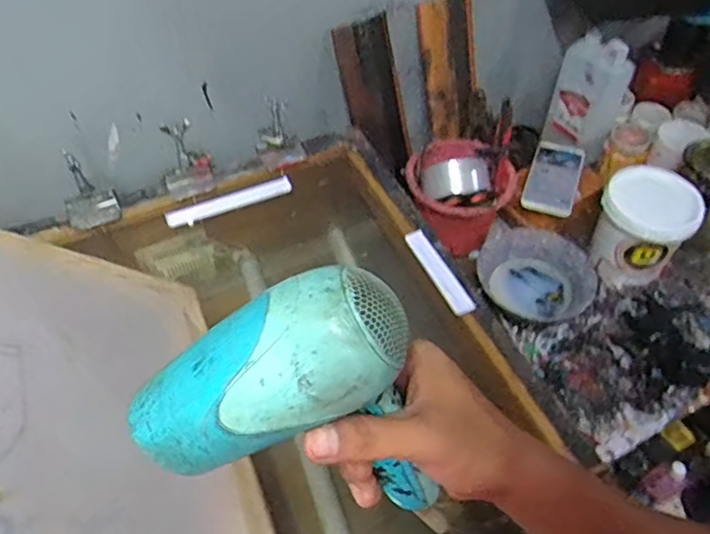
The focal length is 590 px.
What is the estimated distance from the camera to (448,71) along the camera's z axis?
928 millimetres

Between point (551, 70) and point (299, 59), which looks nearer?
point (299, 59)

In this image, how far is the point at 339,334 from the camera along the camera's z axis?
0.26m

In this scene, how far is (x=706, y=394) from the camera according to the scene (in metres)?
0.74

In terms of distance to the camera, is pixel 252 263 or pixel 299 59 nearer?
pixel 252 263

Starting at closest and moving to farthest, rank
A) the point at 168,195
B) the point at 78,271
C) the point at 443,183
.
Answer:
the point at 78,271 → the point at 168,195 → the point at 443,183

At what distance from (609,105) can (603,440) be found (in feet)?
1.70

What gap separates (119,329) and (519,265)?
1.839 ft

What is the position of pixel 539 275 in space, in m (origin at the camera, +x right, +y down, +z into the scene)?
(0.263, 0.012, 0.846)

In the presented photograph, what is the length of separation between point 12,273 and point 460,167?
56.5cm

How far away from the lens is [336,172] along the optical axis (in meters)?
0.85

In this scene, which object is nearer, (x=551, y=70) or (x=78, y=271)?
(x=78, y=271)

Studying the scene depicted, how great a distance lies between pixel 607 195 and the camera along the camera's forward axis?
32.19 inches

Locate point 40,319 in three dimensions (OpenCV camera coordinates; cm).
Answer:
(-24.4, 4.1, 46.0)

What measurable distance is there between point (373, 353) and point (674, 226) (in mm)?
644

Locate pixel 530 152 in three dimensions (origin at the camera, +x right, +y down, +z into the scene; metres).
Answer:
(0.273, -0.178, 0.924)

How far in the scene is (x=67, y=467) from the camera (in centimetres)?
39.2

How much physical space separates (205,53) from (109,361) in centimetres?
52.0

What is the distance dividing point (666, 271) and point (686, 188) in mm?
125

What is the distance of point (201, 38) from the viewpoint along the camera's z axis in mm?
836

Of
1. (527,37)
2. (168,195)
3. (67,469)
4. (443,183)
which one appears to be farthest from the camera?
(527,37)

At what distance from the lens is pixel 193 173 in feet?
2.55

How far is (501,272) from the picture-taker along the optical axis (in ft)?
2.77
